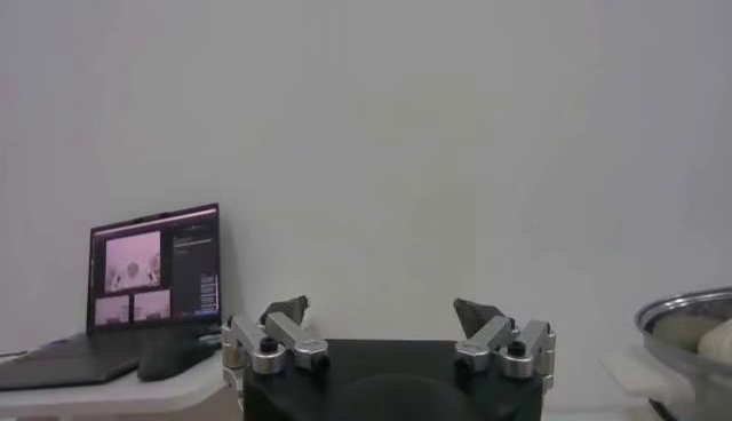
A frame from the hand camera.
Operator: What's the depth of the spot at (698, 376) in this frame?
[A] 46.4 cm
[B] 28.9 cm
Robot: [B] 28.9 cm
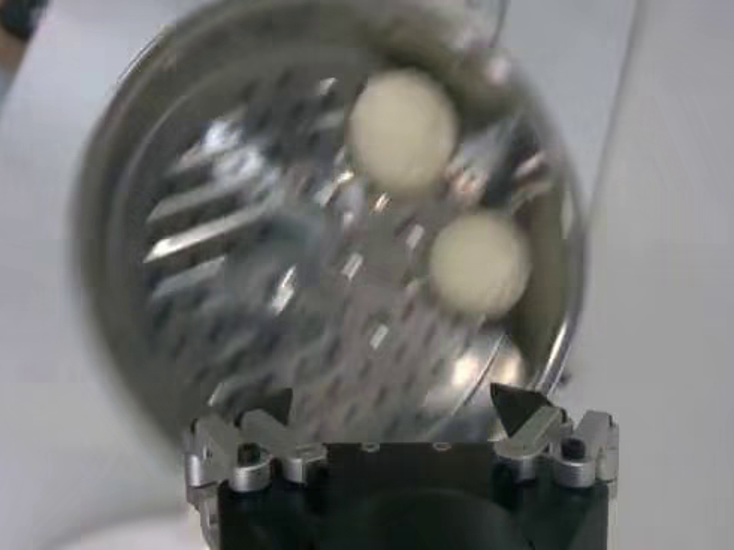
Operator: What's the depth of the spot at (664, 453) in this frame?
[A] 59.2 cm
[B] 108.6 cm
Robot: [A] 59.2 cm
